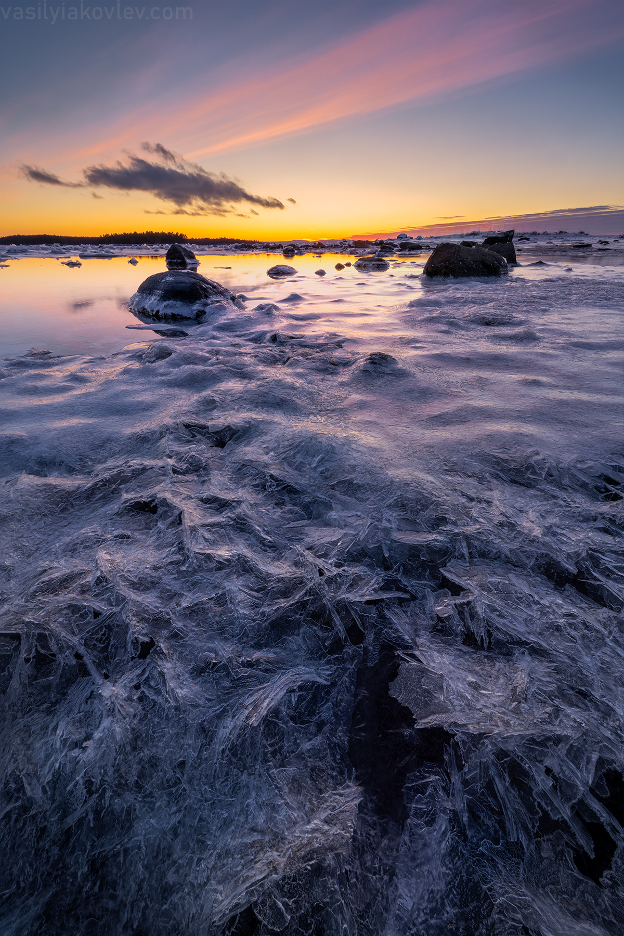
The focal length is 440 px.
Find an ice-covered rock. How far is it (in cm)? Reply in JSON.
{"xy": [181, 296], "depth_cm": 411.9}
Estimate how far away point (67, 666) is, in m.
1.355
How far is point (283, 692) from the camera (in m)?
1.317
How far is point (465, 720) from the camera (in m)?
1.280
